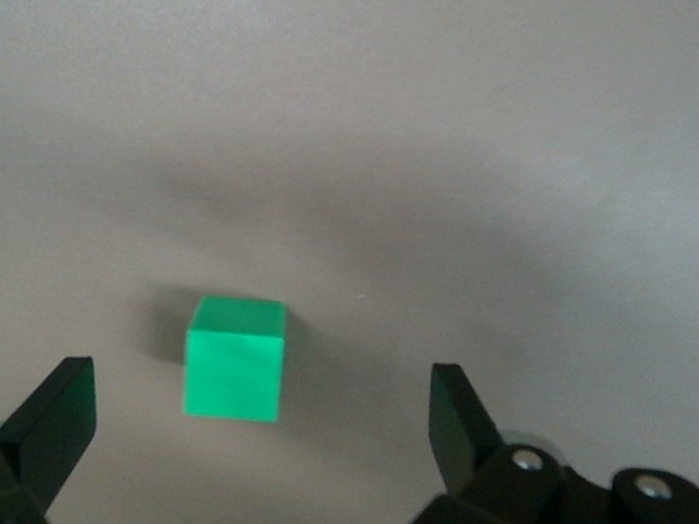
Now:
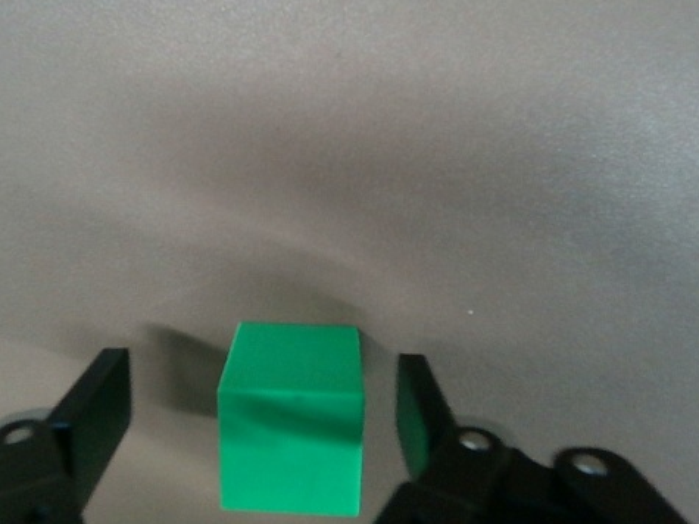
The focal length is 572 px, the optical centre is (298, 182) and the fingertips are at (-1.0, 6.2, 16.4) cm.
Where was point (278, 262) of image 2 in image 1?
[232, 254]
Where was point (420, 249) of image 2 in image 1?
[334, 251]
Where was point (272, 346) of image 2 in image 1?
[223, 311]
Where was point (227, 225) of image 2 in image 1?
[191, 228]
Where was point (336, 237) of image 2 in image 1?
[274, 240]
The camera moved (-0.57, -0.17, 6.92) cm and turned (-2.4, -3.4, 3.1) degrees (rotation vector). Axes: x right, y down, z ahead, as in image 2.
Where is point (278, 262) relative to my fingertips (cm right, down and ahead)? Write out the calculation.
Match in image 1: (232, 254)
Lens distortion: small
Without the rotation = (232, 254) rotated by (2.4, 3.4, -3.1) degrees = (270, 232)
Shift in y = 232 - 262 = -30 px
Pixels from centre = 232 - 182 = 50 px
Depth = (focal length * move down - pixels from centre * move ahead) / shift = (572 * (-0.17) - 50 * 6.92) / (-30) = (-97.24 - 346) / (-30) = -443.24 / (-30) = 14.8 cm
Right of the camera = (x - centre x) * depth / focal length = (278 - 298) * 14.8 / 572 = -0.5 cm
Down from the camera = (y - centre y) * depth / focal length = (262 - 182) * 14.8 / 572 = 2.1 cm
From the fingertips = (right, down, depth) - fingertips = (-0.5, 2.1, 14.8) - (-1.0, 6.2, 16.4) = (0.5, -4.1, -1.6) cm
Between the fingers? no
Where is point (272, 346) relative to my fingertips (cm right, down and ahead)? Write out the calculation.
Match in image 1: (223, 311)
Lens distortion: small
Without the rotation = (223, 311) rotated by (2.4, 3.4, -3.1) degrees = (264, 288)
Shift in y = 288 - 346 = -58 px
Pixels from centre = 288 - 182 = 106 px
Depth = (focal length * move down - pixels from centre * move ahead) / shift = (572 * (-0.17) - 106 * 6.92) / (-58) = (-97.24 - 733.52) / (-58) = -830.76 / (-58) = 14.3 cm
Right of the camera = (x - centre x) * depth / focal length = (272 - 298) * 14.3 / 572 = -0.7 cm
Down from the camera = (y - centre y) * depth / focal length = (346 - 182) * 14.3 / 572 = 4.1 cm
From the fingertips = (right, down, depth) - fingertips = (-0.7, 4.1, 14.3) - (-1.0, 6.2, 16.4) = (0.3, -2.1, -2.1) cm
Between the fingers? no
